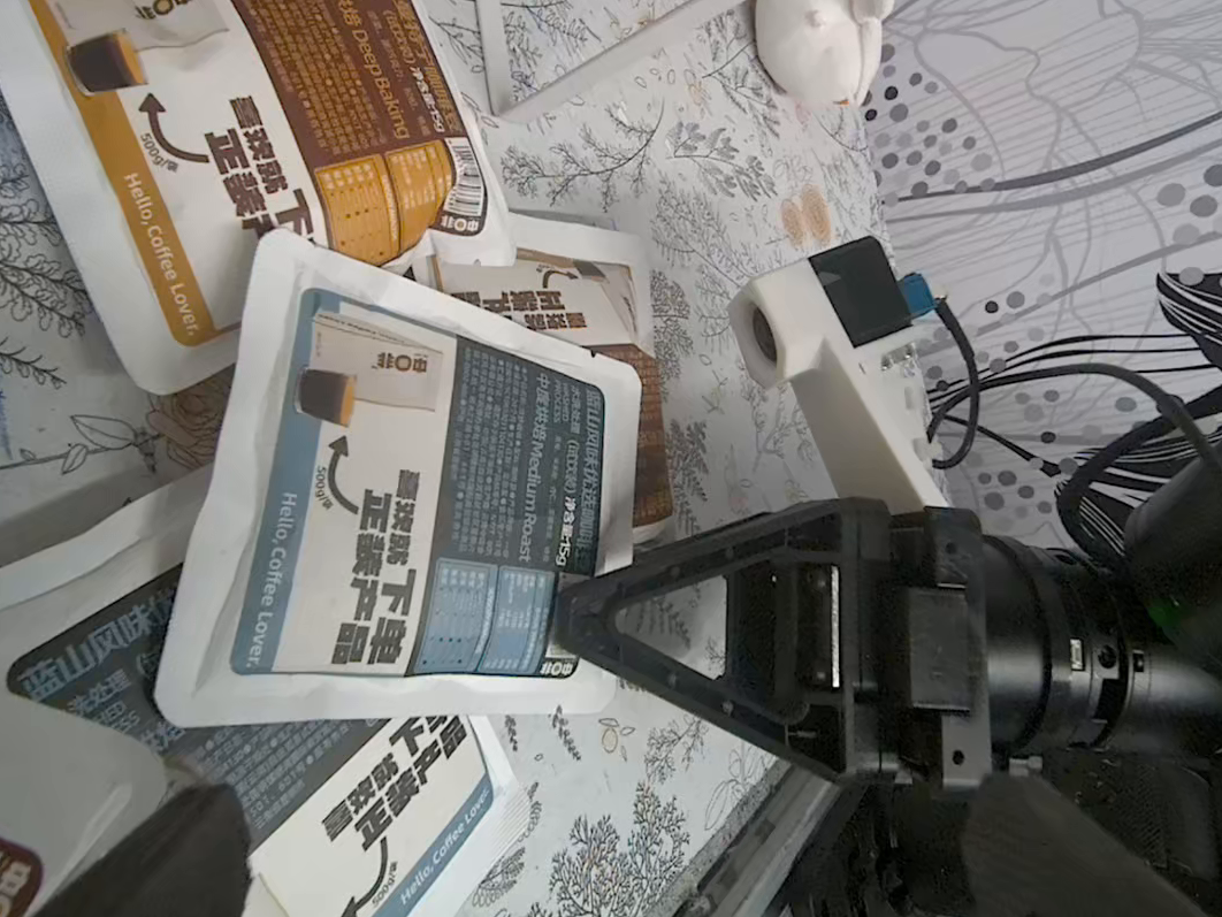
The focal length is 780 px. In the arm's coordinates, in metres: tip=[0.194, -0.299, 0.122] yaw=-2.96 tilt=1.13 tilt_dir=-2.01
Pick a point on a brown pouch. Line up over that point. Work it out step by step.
Brown pouch: pixel (245, 117)
Where the gripper would land: (178, 760)
Gap right in the picture ≈ -0.019 m (as if seen from straight overhead; perspective puts the point's pixel right of the landing spot)
Gap up in the picture ≈ 0.128 m
Picture right, in the arm's axes = (cos(yaw), sin(yaw)) = (cos(-2.96), sin(-2.96)) = (-0.984, -0.181)
Picture up, in the arm's axes = (-sin(yaw), cos(yaw)) = (0.181, -0.984)
Move = gap right × picture right + gap up × picture up = -0.019 × (-0.984, -0.181) + 0.128 × (0.181, -0.984) = (0.042, -0.123) m
Target = tip + move = (0.194, -0.299) + (0.042, -0.123) = (0.236, -0.422) m
Length of the move = √(0.042² + (-0.123)²) = 0.130 m
Lined up before moving (within 0.02 m)? 0.130 ≥ 0.02, so no
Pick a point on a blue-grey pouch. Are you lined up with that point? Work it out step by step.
Blue-grey pouch: pixel (401, 503)
Where the gripper would land: (178, 760)
Gap right in the picture ≈ 0.031 m
Gap up in the picture ≈ 0.052 m
Picture right, in the arm's axes = (cos(yaw), sin(yaw)) = (cos(-2.96), sin(-2.96)) = (-0.984, -0.181)
Picture up, in the arm's axes = (-sin(yaw), cos(yaw)) = (0.181, -0.984)
Move = gap right × picture right + gap up × picture up = 0.031 × (-0.984, -0.181) + 0.052 × (0.181, -0.984) = (-0.021, -0.057) m
Target = tip + move = (0.194, -0.299) + (-0.021, -0.057) = (0.173, -0.356) m
Length of the move = √((-0.021)² + (-0.057)²) = 0.061 m
Lined up (within 0.02 m)? 0.061 ≥ 0.02, so no
